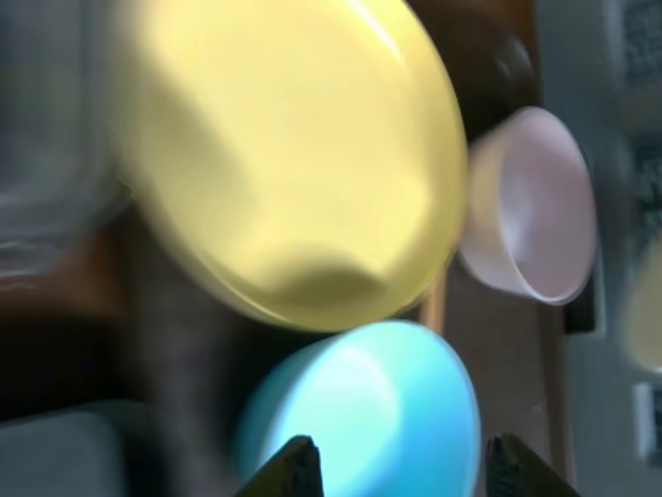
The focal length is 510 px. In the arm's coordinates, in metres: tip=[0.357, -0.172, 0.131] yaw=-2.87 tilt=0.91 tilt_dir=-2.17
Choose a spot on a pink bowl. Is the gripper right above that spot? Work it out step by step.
Pink bowl: at (528, 203)
Going straight down, the gripper lands at: (139, 387)
Gap right in the image ~ 0.258 m
Gap up in the image ~ 0.113 m
Image right, in the arm's axes = (cos(yaw), sin(yaw)) = (cos(-2.87), sin(-2.87)) = (-0.963, -0.268)
Image up, in the arm's axes = (-sin(yaw), cos(yaw)) = (0.268, -0.963)
Move = gap right * image right + gap up * image up = 0.258 * (-0.963, -0.268) + 0.113 * (0.268, -0.963) = (-0.218, -0.178) m
Goal = tip + move = (0.357, -0.172) + (-0.218, -0.178) = (0.139, -0.350) m
Distance to move = sqrt((-0.218)**2 + (-0.178)**2) = 0.281 m
Lined up (within 0.02 m)? 0.281 >= 0.02, so no
